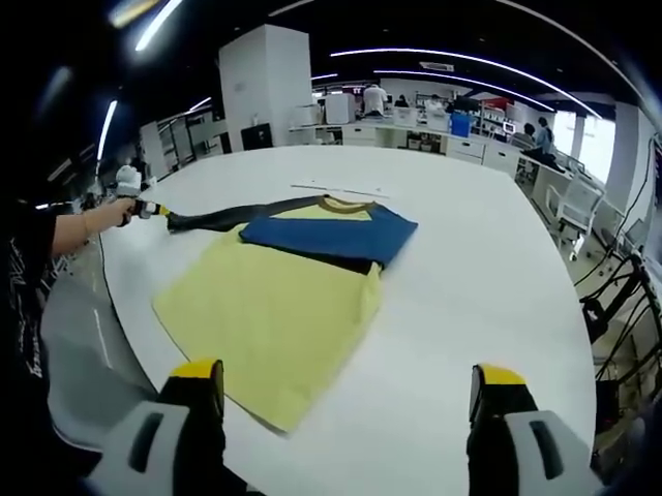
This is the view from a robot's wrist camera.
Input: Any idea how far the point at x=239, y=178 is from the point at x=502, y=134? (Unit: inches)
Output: Best guess: 222.4 inches.
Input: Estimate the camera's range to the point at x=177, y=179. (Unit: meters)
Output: I'd estimate 1.076 meters.
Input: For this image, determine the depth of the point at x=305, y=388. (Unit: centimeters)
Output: I'd estimate 18.3 centimeters.
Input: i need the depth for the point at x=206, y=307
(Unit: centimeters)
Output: The depth is 26.5 centimeters.
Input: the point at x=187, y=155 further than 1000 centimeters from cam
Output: no
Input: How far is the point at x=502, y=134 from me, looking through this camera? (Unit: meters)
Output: Estimated at 3.416 meters.
